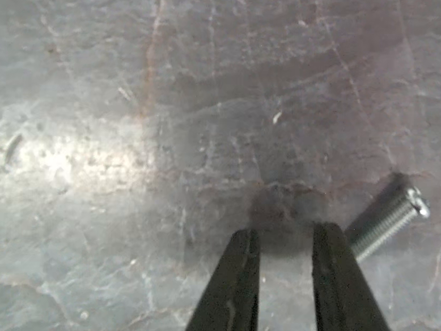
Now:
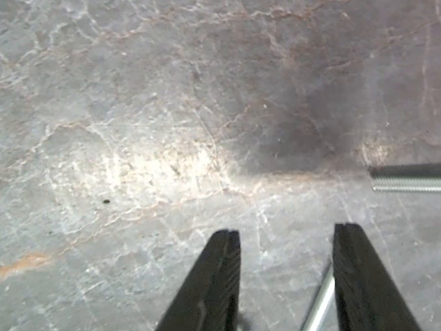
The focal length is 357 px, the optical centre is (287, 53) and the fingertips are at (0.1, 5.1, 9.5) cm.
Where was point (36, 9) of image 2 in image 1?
out of view
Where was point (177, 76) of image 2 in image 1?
[166, 240]
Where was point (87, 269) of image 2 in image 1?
out of view
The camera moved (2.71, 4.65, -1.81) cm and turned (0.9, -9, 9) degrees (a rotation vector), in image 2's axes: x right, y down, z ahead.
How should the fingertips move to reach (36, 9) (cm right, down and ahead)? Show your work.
In image 1: out of view, so can't triangulate
Depth by eye ≈ 11.6 cm
Right of the camera = (x − centre x) × depth / focal length = (36 − 287) × 11.6 / 357 = -8.2 cm
Down from the camera = (y − centre y) × depth / focal length = (9 − 53) × 11.6 / 357 = -1.4 cm
From the fingertips = (right, down, depth) − fingertips = (-8.2, -1.4, 11.6) − (0.1, 5.1, 9.5) = (-8.3, -6.5, 2.1) cm
Would the fingertips close on that exact spot? no
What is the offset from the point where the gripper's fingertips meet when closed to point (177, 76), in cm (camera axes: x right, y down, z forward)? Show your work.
In image 1: (166, 240)
Lens distortion: small
Corrected for the turn = (166, 240) rotated by (-0.9, 9, -9) degrees = (255, 253)
Parallax in y = 253 − 76 = 177 px
Pixels from centre = 253 − 53 = 200 px
Depth = (focal length × move down − pixels from centre × move ahead) / parallax = (357 × 4.65 − 200 × (-1.81)) / 177 = (1660.05 − (-362)) / 177 = 2022.05 / 177 = 11.4 cm
Right of the camera = (x − centre x) × depth / focal length = (177 − 287) × 11.4 / 357 = -3.5 cm
Down from the camera = (y − centre y) × depth / focal length = (76 − 53) × 11.4 / 357 = 0.7 cm
From the fingertips = (right, down, depth) − fingertips = (-3.5, 0.7, 11.4) − (0.1, 5.1, 9.5) = (-3.6, -4.4, 1.9) cm
Would the fingertips close on that exact spot? no
